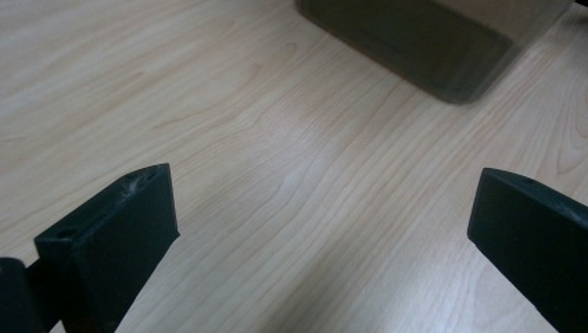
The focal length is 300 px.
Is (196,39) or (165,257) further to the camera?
(196,39)

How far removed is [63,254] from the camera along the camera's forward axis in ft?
0.176

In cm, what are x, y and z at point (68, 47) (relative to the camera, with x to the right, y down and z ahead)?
(-19.4, -10.3, 25.7)

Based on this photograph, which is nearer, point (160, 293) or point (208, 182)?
point (160, 293)

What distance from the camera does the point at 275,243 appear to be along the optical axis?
17.1 centimetres

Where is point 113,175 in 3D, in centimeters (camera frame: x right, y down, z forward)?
(-11.6, 0.6, 19.2)

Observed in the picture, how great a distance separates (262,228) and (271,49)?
0.539ft

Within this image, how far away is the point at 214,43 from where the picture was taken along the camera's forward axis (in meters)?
0.266

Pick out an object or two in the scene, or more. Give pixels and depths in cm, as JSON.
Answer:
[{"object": "box", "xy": [422, 42], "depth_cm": 27.5}]

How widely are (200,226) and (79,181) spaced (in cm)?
8.6

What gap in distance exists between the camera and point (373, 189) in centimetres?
19.2

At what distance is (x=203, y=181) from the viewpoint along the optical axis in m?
0.191

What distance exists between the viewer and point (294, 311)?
0.501 feet

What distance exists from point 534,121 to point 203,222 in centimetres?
25.1

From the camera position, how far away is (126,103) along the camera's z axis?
225mm

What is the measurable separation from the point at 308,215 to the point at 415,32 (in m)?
0.214

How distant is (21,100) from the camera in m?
0.224

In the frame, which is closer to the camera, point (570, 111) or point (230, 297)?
point (230, 297)
